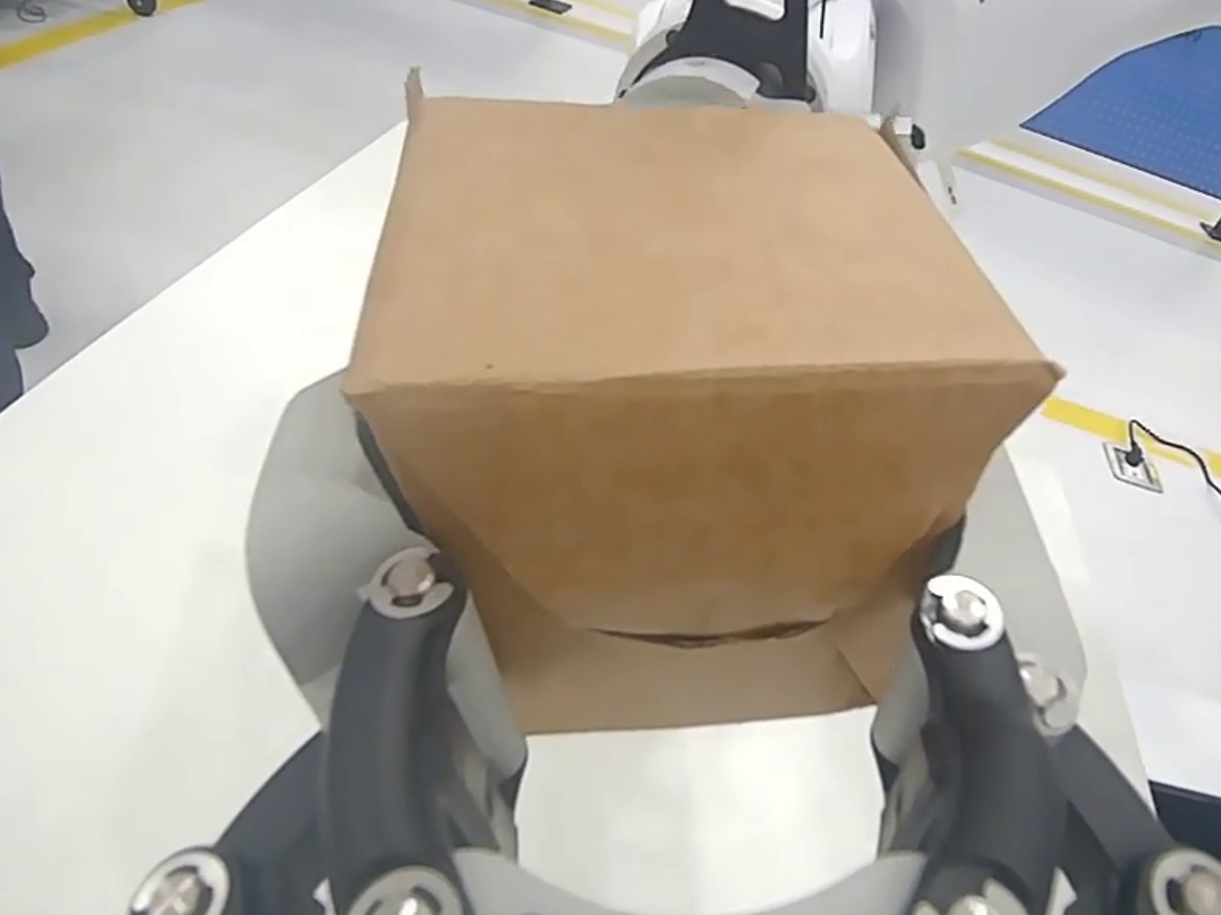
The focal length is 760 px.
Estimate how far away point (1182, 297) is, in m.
2.474
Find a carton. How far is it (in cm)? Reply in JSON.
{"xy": [663, 275], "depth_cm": 9.0}
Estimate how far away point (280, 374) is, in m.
0.410
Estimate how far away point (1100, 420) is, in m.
1.816
